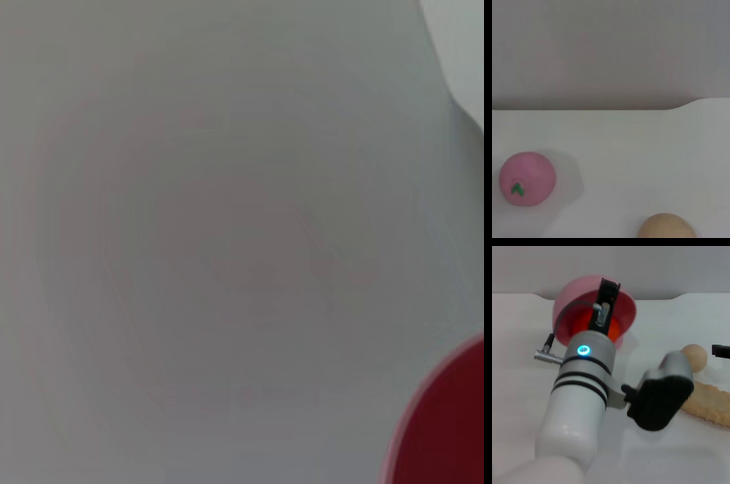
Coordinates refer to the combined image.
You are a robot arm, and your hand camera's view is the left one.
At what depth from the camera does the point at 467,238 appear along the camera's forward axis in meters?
0.486

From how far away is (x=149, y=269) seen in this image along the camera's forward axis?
441 millimetres

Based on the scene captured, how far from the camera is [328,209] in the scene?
1.545 feet

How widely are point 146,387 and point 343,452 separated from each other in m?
0.143

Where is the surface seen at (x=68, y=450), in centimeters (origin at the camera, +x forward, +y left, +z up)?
(41.7, 11.8, -14.2)

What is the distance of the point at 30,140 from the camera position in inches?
17.00

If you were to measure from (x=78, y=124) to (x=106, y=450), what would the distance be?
229mm

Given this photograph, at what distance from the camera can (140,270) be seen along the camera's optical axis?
17.31 inches

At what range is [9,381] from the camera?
16.50 inches

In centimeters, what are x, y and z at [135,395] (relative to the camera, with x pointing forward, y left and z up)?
(42.7, 7.4, -10.7)

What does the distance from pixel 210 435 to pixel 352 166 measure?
22.8 cm

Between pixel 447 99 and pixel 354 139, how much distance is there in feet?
0.293

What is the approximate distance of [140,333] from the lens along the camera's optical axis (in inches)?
17.05

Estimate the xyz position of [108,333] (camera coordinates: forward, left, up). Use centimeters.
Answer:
(43.0, 9.4, -6.4)

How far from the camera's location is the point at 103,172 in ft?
1.446

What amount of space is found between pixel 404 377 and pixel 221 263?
6.12 inches

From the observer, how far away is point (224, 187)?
0.460 m

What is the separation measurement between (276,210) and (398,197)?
0.320 feet
